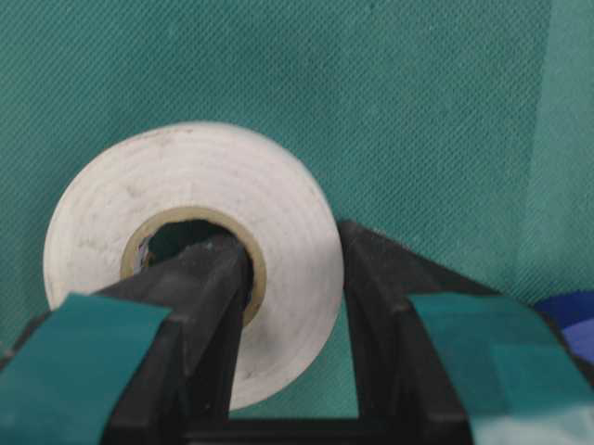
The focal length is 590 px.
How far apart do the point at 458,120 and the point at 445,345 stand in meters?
0.079

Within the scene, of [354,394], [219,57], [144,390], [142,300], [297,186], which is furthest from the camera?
[354,394]

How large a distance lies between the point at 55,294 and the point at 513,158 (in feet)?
0.398

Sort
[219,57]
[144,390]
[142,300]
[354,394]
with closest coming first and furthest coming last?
[144,390] → [142,300] → [219,57] → [354,394]

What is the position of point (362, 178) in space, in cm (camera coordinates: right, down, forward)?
(2.0, -1.1, 16.0)

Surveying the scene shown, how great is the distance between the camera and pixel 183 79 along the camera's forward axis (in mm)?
152

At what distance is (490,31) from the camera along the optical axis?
0.151 metres

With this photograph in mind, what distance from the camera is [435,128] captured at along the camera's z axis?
0.157 metres

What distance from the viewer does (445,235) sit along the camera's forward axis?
0.164 m

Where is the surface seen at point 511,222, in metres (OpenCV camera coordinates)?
(0.062, 0.001, 0.164)

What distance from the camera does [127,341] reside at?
0.298 ft

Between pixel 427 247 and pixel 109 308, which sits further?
pixel 427 247

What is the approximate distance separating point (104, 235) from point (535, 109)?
11.4cm

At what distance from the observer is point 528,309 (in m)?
0.099

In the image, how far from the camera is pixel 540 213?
0.163 meters

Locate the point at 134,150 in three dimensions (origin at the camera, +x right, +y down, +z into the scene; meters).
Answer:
(-0.033, -0.015, 0.127)

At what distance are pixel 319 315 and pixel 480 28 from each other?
84 mm

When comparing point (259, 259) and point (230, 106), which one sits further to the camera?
point (230, 106)

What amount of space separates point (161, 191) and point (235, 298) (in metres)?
0.028

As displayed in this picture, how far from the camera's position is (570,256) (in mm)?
166

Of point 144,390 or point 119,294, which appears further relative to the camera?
point 119,294

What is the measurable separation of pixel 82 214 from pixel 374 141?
0.250 ft

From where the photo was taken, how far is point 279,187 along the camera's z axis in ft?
0.424
